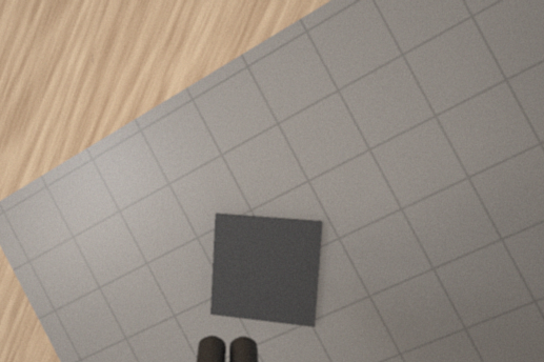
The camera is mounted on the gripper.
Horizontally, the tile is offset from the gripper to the right.
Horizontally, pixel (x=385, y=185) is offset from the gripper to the right.
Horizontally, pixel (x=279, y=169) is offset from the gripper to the right.
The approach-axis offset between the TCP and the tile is 6 centimeters.
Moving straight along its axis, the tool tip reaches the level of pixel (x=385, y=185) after 7 centimeters.
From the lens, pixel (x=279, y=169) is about 15 centimeters away.
